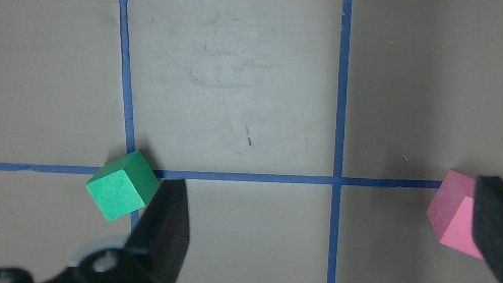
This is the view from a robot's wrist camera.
<question>After rotating the image 360 degrees, does the pink cube seen at (451, 207) appear to the left of the green cube seen at (123, 186)?</question>
<answer>No</answer>
<question>Looking at this photo, which side of the pink cube seen at (451, 207) holds the green cube seen at (123, 186), right or left?</question>
<answer>Left</answer>
